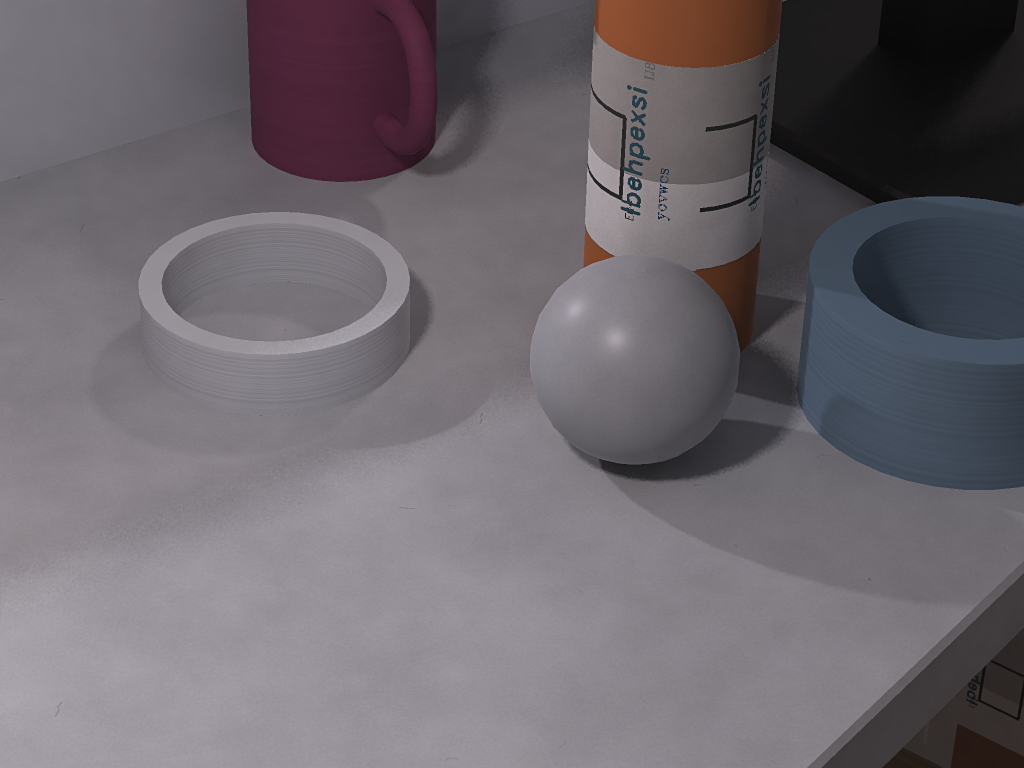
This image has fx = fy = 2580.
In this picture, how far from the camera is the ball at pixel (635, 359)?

786 millimetres

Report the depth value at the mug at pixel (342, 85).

954 millimetres

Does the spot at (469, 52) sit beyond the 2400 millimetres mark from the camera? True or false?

false

